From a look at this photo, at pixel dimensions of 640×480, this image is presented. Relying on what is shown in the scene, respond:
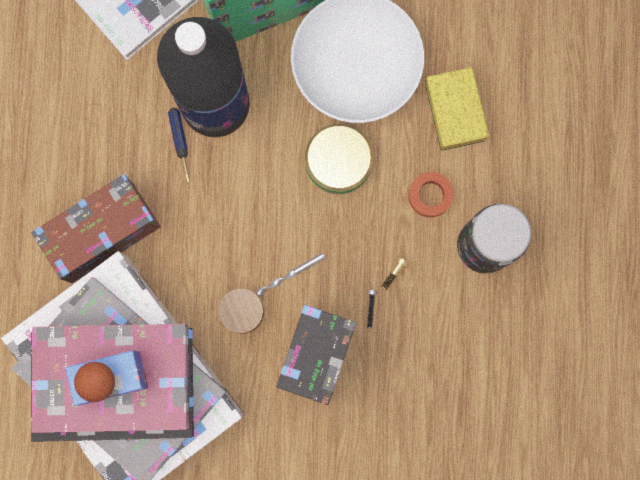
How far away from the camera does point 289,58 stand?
155.4cm

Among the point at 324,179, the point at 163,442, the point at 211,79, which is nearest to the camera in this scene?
the point at 211,79

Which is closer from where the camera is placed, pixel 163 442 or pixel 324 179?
pixel 163 442

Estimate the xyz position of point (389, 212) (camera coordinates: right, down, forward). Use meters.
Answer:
(0.088, -0.035, 1.533)

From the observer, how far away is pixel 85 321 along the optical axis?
1.415 meters

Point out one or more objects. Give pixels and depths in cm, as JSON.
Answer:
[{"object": "bottle", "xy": [204, 75], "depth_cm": 128.7}]

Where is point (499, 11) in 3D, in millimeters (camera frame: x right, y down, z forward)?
(230, -293, 1562)

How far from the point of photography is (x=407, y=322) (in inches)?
59.78

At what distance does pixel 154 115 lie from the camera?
5.071 feet

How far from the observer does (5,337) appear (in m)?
1.436

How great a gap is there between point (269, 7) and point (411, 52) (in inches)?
7.53

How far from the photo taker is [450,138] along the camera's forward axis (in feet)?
4.955

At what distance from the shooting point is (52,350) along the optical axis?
135.9 centimetres

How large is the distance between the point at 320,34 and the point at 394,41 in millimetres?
94

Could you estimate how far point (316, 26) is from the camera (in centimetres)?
153.6

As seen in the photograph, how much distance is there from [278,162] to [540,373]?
16.57 inches

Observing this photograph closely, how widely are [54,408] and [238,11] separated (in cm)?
50.6

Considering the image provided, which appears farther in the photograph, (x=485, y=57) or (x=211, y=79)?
(x=485, y=57)
